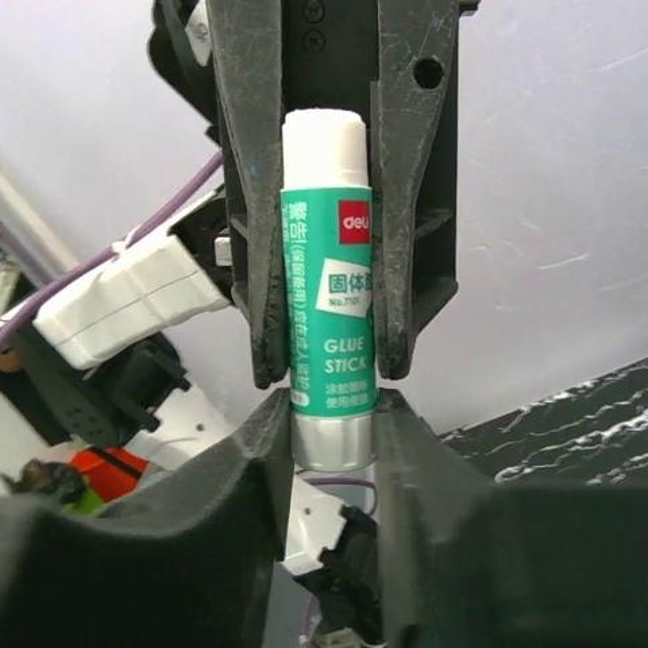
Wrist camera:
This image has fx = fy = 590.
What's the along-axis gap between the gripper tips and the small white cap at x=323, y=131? About 0.9 in, forward only.
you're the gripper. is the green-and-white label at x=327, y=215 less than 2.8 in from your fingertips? yes
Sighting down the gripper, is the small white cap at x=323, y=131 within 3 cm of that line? no
